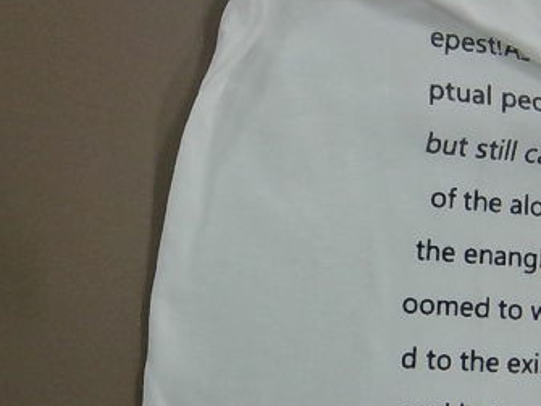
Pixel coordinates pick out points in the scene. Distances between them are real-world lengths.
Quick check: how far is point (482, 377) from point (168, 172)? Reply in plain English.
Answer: It comes to 15.7 cm.
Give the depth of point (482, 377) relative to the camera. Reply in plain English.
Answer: Somewhere near 32.2 cm.
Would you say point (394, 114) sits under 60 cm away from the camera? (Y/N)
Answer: Y
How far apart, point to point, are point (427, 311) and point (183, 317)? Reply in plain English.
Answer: Estimated: 10.3 cm.
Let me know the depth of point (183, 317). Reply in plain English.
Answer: Point (183, 317) sits about 28.7 cm away.
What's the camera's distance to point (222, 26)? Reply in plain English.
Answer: Looks like 29.8 cm.
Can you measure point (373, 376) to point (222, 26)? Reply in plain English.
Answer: 15.3 cm or so.
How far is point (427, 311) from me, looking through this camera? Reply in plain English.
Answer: I'd say 31.7 cm.
